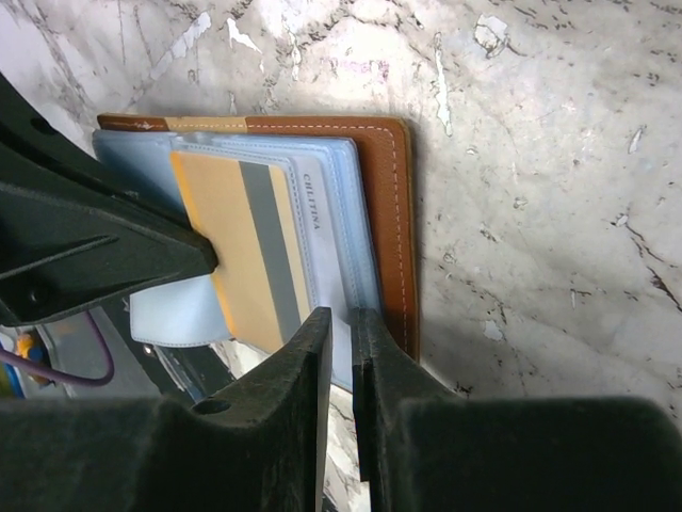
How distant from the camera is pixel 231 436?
4.5cm

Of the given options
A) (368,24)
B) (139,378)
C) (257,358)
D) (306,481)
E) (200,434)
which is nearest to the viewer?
(200,434)

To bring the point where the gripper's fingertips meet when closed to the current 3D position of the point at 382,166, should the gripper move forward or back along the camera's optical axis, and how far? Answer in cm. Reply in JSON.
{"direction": "back", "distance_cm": 2.5}

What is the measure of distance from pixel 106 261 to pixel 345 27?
0.124 m

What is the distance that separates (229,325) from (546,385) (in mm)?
136

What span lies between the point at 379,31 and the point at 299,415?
96 millimetres

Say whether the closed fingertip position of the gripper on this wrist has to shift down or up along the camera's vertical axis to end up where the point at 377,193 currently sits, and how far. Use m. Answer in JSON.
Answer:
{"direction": "up", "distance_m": 0.037}

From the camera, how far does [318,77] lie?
14.2 cm

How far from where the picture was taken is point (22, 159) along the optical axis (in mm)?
165

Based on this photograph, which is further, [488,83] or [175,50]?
[175,50]

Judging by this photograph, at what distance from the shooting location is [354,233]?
0.136 m

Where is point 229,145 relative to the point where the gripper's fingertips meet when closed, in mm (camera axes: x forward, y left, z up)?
(4, 37, 55)

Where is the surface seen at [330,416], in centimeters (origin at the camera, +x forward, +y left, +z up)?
(20.0, 0.4, -7.0)

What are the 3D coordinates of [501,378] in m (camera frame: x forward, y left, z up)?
(0.126, -0.045, -0.034)

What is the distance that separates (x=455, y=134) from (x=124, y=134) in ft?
0.447

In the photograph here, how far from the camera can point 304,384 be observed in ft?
0.278

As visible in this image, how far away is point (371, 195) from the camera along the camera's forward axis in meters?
0.130

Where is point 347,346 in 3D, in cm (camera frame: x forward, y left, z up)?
(15.9, -0.3, -3.1)

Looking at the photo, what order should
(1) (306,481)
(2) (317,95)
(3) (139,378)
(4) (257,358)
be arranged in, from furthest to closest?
1. (3) (139,378)
2. (4) (257,358)
3. (2) (317,95)
4. (1) (306,481)

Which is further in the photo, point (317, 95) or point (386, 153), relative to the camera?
point (317, 95)

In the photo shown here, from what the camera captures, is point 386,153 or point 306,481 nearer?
point 306,481

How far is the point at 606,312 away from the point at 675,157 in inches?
1.40

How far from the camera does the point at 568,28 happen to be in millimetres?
88

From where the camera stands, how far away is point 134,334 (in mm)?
225

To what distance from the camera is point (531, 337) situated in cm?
11.5

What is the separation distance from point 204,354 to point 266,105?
175 millimetres

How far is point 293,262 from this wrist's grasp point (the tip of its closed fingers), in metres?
0.025
